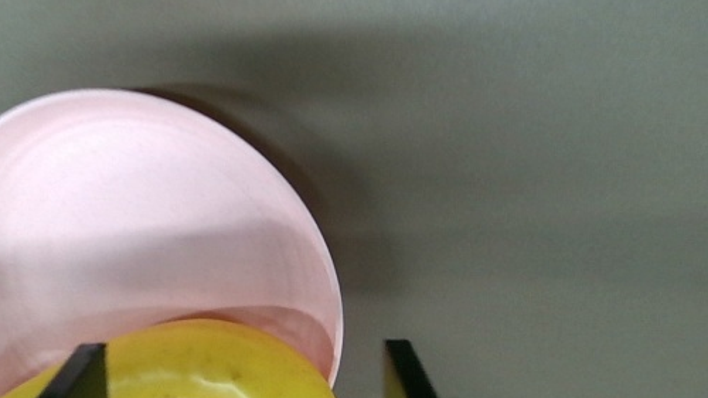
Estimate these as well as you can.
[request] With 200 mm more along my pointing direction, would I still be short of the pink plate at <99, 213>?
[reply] No
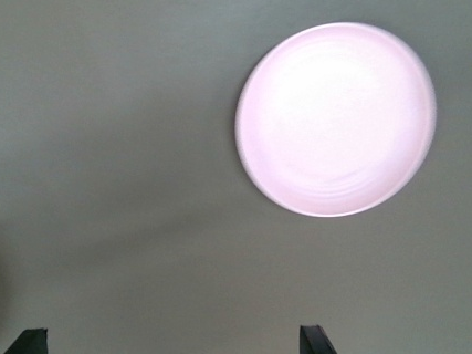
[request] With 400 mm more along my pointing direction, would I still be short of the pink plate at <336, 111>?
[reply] No
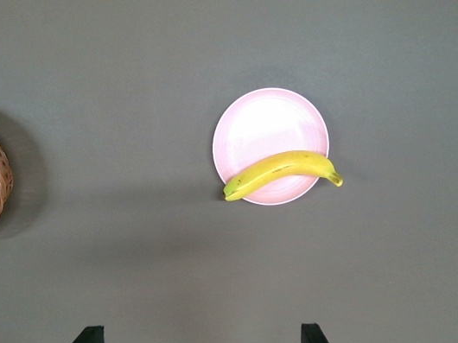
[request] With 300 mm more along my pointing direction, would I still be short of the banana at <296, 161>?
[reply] Yes
